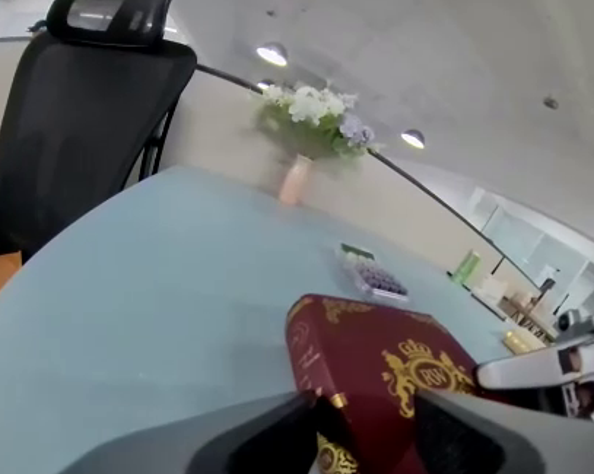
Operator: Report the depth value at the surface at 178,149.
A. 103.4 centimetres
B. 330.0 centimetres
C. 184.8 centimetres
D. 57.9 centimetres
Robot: D. 57.9 centimetres
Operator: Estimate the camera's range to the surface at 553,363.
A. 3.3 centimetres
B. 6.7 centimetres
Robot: B. 6.7 centimetres
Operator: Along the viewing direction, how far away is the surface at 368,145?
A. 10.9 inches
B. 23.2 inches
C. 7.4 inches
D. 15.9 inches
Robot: B. 23.2 inches
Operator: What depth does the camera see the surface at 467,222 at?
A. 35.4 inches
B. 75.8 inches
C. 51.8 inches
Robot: A. 35.4 inches
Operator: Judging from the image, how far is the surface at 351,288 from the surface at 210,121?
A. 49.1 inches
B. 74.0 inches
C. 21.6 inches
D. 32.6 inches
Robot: C. 21.6 inches
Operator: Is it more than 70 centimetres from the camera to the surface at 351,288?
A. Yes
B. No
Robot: B. No
